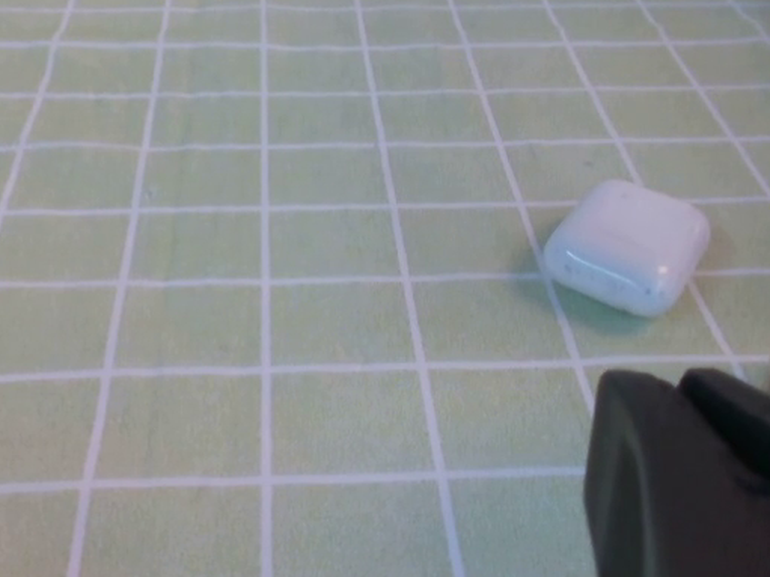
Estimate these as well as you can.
Prompt: How wide is the white case where the fingers would close on it? Answer in millimetres.
Response: around 43 millimetres

